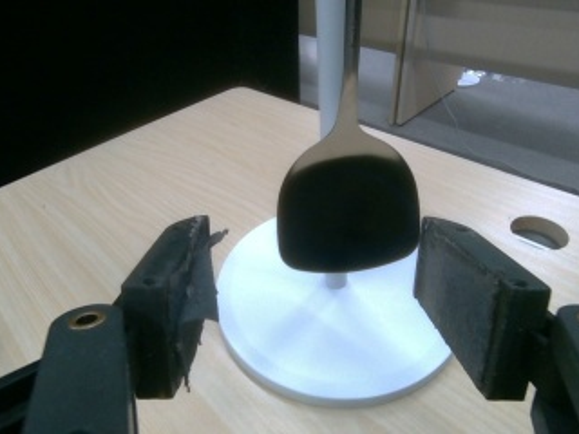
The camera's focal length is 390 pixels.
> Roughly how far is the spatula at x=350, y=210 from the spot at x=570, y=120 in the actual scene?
76.2 in
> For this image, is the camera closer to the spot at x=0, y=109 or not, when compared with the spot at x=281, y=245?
No
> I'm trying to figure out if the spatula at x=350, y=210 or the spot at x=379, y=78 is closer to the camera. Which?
The spatula at x=350, y=210
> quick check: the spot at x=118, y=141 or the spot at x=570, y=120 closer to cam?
The spot at x=118, y=141
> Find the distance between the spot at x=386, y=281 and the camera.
13.1 in
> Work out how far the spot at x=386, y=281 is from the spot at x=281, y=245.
5.7 in
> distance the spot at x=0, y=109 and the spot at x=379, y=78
69.9 in
